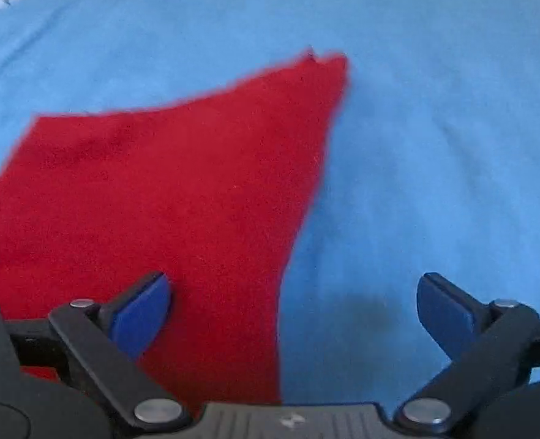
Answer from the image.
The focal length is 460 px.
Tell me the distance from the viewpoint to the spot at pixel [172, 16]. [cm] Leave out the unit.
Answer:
49.3
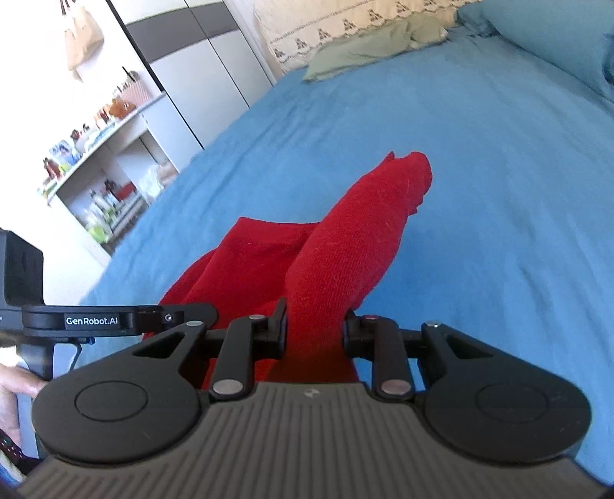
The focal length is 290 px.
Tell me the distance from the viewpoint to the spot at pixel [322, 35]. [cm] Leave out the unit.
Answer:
135.0
